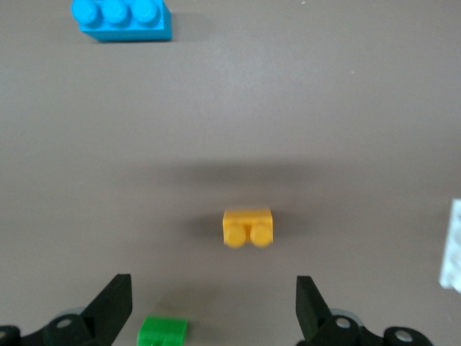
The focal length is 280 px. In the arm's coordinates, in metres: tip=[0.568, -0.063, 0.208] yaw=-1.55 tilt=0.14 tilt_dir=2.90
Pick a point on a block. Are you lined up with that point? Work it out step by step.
Block: pixel (104, 19)
Where the gripper would land: (230, 186)
Error right in the picture: about -0.132 m
Error up in the picture: about 0.199 m
Picture right, in the arm's axes = (cos(yaw), sin(yaw)) = (cos(-1.55), sin(-1.55)) = (0.021, -1.000)
Picture up, in the arm's axes = (-sin(yaw), cos(yaw)) = (1.000, 0.021)
Move = error right * picture right + error up * picture up = -0.132 * (0.021, -1.000) + 0.199 * (1.000, 0.021) = (0.196, 0.136) m
New position = tip + move = (0.568, -0.063) + (0.196, 0.136) = (0.764, 0.073) m
Length of the move = sqrt(0.196^2 + 0.136^2) = 0.239 m
Lined up (within 0.02 m)? 0.239 >= 0.02, so no
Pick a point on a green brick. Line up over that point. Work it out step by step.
Green brick: pixel (159, 331)
Where the gripper would land: (230, 186)
Error right in the picture: about -0.103 m
Error up in the picture: about -0.201 m
Picture right, in the arm's axes = (cos(yaw), sin(yaw)) = (cos(-1.55), sin(-1.55)) = (0.021, -1.000)
Picture up, in the arm's axes = (-sin(yaw), cos(yaw)) = (1.000, 0.021)
Move = error right * picture right + error up * picture up = -0.103 * (0.021, -1.000) + (-0.201) * (1.000, 0.021) = (-0.203, 0.099) m
New position = tip + move = (0.568, -0.063) + (-0.203, 0.099) = (0.365, 0.036) m
Length of the move = sqrt((-0.203)^2 + 0.099^2) = 0.226 m
Already lined up (within 0.02 m)? 0.226 >= 0.02, so no
